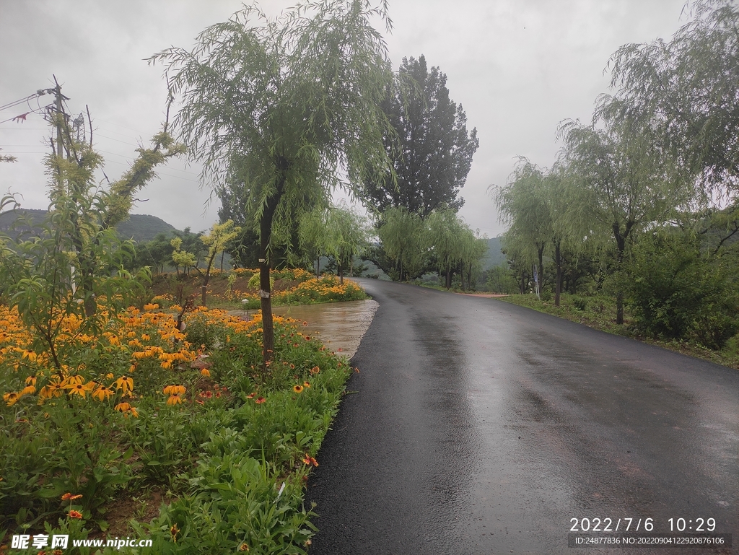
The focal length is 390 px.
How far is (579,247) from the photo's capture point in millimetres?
13508

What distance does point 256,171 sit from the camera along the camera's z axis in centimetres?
479

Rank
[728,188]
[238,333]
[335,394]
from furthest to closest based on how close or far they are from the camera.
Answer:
[728,188]
[238,333]
[335,394]

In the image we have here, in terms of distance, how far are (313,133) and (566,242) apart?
12.6 metres

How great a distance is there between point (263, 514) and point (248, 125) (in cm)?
399

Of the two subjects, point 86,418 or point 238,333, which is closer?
point 86,418

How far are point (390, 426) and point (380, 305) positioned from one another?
11564 mm

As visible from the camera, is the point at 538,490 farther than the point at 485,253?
No

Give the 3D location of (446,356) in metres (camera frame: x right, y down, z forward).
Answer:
(1.39, 1.43, 7.07)

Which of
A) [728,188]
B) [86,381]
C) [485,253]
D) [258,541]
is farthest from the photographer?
[485,253]

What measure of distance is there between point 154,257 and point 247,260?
6204 millimetres

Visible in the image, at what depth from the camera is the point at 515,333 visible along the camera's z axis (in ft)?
31.1

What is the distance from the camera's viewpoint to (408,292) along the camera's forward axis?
71.4 feet

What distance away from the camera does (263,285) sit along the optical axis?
5.22 metres

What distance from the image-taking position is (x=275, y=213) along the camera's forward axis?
516 centimetres

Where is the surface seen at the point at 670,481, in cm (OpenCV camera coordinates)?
(228, 155, 296)

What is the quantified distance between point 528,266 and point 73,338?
36.1 metres

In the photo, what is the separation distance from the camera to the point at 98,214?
2580 mm

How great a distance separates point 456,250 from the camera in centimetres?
2758

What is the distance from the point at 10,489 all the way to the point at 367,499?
2.15 metres

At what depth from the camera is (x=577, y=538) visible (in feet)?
7.82

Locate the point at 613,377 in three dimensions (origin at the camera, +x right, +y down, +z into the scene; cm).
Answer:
(362, 148, 580)

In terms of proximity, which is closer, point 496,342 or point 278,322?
point 278,322
